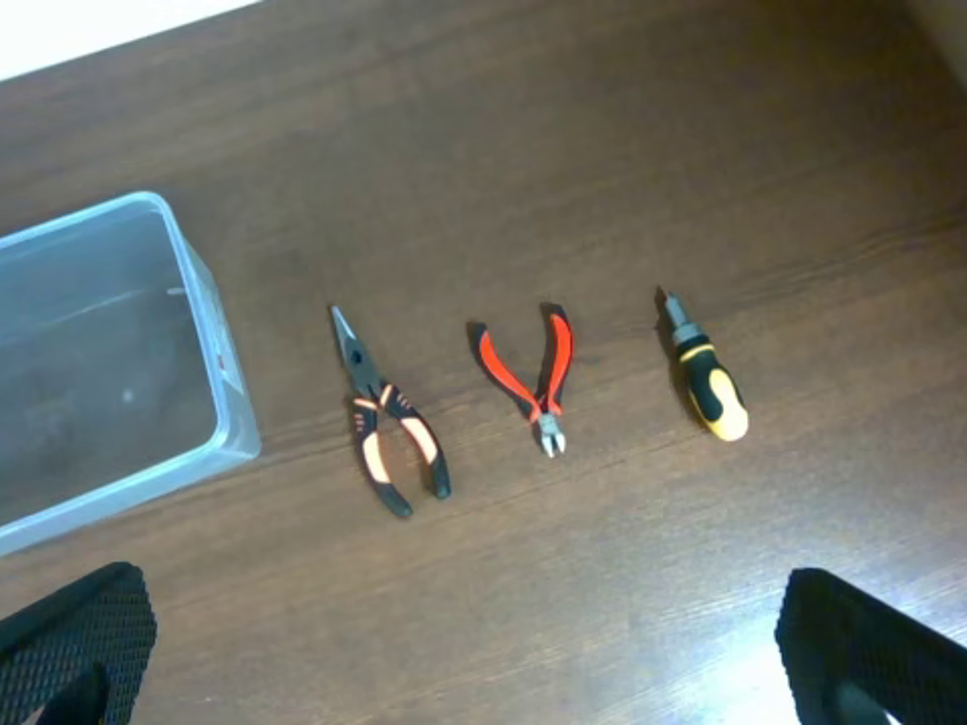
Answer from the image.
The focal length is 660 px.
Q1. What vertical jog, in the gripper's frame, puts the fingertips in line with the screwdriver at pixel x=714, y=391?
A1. down 13.7cm

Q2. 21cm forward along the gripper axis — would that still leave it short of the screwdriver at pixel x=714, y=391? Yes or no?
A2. yes

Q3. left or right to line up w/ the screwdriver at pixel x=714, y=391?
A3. right

